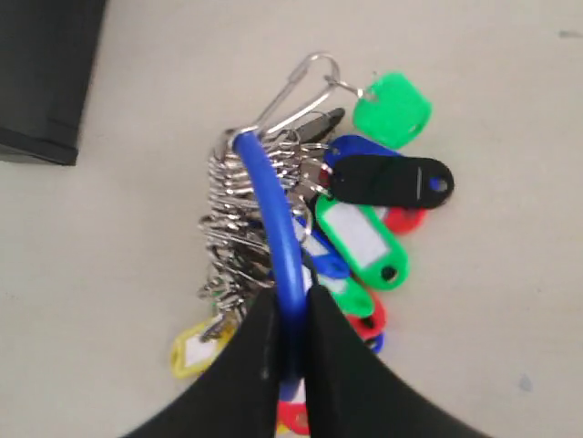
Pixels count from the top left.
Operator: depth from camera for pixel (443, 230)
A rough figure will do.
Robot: Close to 175 millimeters.
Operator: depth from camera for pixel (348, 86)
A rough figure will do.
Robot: Close to 206 millimeters.
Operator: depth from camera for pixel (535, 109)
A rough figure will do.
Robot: Close to 165 millimeters.
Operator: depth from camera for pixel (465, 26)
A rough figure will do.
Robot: Close to 184 millimeters.
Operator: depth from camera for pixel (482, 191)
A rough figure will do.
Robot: Close to 170 millimeters.
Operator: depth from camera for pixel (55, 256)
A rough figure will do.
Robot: Close to 311 millimeters.
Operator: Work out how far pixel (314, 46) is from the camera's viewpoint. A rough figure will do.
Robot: Somewhere near 224 millimeters.
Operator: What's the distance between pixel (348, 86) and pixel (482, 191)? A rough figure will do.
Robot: ~76 millimeters
